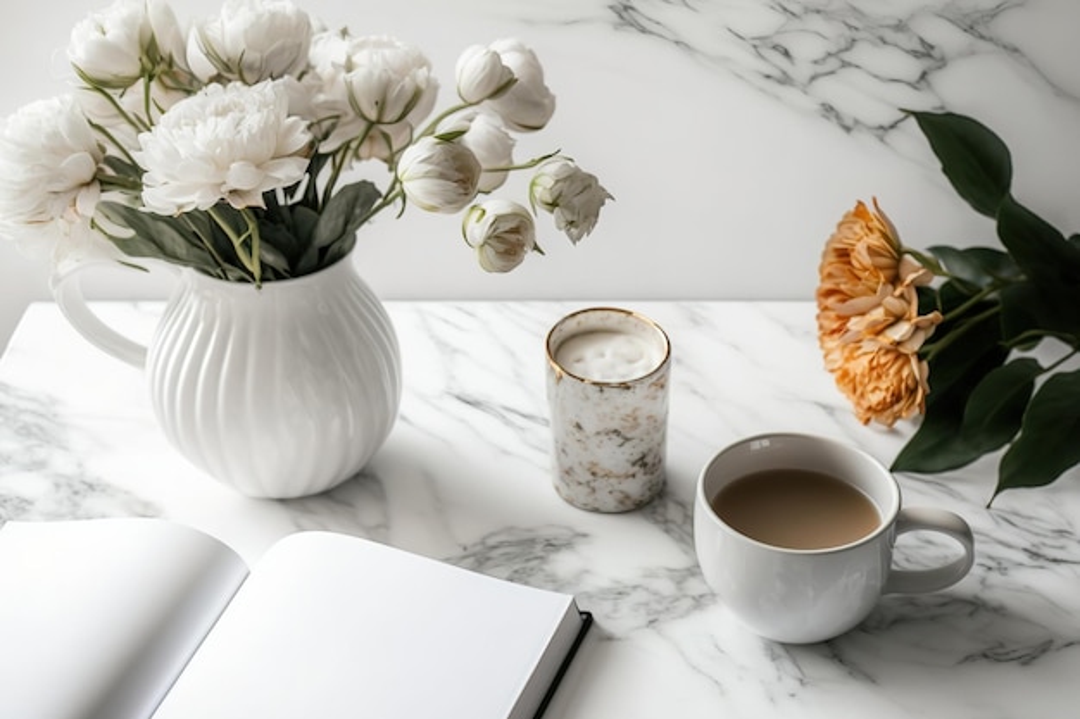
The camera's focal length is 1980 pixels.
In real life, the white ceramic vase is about 180 mm long.
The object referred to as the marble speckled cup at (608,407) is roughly 105 mm long.
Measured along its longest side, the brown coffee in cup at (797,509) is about 83 mm.
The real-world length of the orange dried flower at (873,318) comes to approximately 121 mm.
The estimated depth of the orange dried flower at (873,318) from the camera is 1062 mm.
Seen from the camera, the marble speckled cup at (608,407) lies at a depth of 1003 mm.
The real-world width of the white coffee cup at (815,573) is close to 132 mm.
